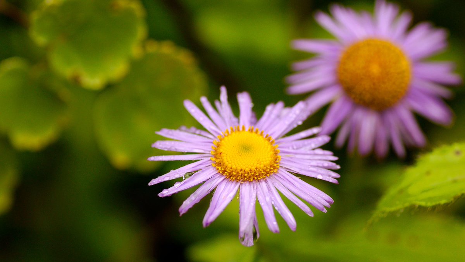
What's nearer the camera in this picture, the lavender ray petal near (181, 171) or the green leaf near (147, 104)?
the lavender ray petal
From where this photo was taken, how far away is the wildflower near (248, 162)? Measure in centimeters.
11.8 centimeters
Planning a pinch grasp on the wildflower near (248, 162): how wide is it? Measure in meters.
0.037 meters
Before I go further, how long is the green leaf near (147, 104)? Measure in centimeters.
3.6 centimeters
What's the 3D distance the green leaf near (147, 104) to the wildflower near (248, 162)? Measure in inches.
2.2 inches
